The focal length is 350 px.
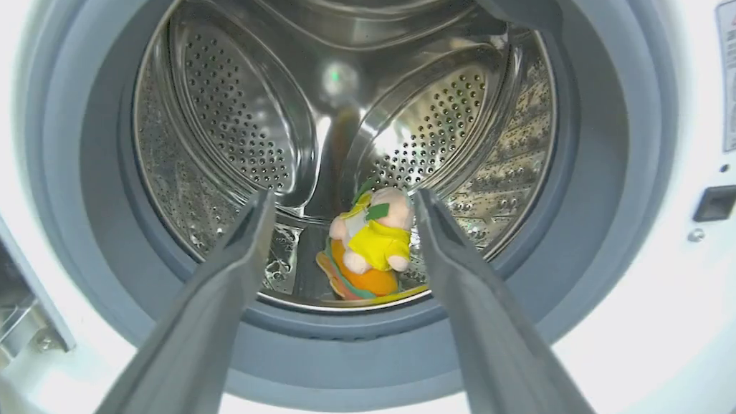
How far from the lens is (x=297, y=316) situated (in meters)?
0.334

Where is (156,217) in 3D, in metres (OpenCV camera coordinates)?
(-0.168, 0.009, 0.269)

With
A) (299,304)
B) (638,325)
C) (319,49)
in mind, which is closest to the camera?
(638,325)

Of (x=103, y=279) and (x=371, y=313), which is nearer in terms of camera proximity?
(x=103, y=279)

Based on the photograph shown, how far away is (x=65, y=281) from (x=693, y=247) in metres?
0.381

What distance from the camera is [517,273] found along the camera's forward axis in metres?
0.277

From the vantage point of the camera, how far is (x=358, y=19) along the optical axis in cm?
47.6

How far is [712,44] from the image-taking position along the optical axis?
6.09 inches

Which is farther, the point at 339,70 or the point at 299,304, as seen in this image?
the point at 339,70

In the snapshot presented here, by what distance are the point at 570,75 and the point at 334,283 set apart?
13.90 inches

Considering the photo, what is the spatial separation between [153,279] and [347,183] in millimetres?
400

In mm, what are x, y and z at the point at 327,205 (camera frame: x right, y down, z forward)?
(-74, -1, 623)

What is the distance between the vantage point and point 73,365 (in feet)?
0.775

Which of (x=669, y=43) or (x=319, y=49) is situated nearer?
(x=669, y=43)

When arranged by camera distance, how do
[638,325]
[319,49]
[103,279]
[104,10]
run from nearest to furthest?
[104,10] → [103,279] → [638,325] → [319,49]

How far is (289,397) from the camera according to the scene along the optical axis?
267 mm

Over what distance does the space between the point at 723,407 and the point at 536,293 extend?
0.655ft

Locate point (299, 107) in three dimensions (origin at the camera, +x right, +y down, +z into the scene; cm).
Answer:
(-11.0, -15.6, 53.9)

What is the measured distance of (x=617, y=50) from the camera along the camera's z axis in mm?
150

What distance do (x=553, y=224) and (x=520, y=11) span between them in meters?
0.144

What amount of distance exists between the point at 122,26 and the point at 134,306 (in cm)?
16.5

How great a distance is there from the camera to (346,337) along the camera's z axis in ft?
1.074

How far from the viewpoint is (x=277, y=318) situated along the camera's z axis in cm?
32.4
